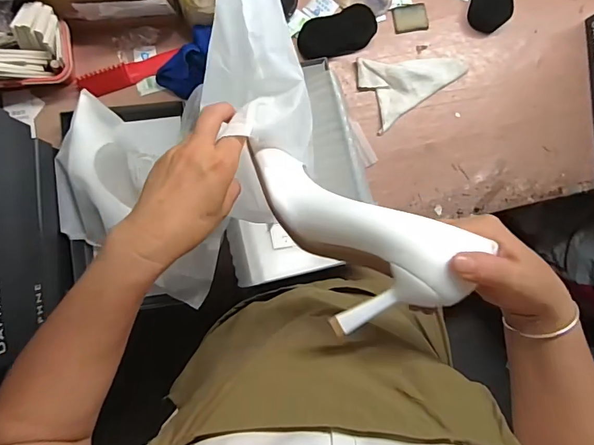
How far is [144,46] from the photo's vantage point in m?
0.634

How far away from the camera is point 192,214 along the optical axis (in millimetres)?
316

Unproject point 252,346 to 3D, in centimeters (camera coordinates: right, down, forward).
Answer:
(-4.2, 11.4, 39.1)

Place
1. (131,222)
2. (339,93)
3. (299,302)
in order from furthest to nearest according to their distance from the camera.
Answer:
(339,93), (299,302), (131,222)

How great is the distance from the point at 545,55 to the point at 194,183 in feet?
2.325

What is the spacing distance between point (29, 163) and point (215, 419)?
424mm

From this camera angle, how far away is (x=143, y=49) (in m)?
0.636

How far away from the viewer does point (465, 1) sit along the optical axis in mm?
702

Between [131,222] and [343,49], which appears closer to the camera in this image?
[131,222]

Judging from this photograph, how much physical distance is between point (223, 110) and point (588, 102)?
0.701m

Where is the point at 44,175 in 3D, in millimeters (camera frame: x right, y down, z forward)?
(-343, -65, 550)

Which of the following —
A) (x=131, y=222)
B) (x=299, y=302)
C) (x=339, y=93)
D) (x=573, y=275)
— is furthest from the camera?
(x=573, y=275)

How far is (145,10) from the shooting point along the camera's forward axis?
1.871 feet

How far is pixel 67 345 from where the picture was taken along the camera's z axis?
1.024ft

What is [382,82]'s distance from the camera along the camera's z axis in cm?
67.3

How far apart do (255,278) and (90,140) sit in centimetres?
30.2

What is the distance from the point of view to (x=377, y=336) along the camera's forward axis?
0.390 m

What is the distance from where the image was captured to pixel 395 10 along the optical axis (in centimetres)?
68.0

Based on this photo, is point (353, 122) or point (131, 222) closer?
point (131, 222)

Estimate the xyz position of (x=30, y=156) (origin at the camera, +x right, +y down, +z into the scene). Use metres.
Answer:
(-0.345, -0.087, 0.522)

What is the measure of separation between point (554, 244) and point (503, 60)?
0.485 m

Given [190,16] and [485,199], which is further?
[485,199]

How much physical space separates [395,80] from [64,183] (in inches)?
21.15
